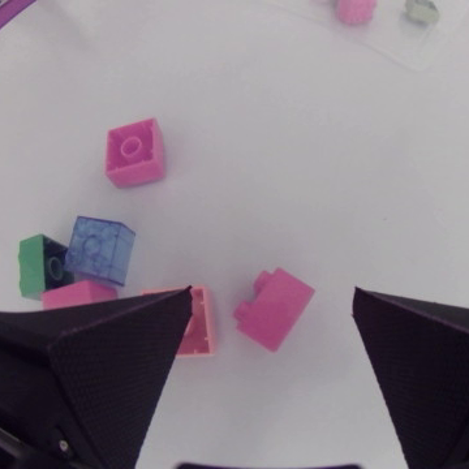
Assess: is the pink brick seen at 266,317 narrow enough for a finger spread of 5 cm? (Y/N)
Y.

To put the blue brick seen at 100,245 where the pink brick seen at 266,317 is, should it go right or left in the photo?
Right.

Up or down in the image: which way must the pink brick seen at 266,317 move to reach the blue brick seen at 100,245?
Up.

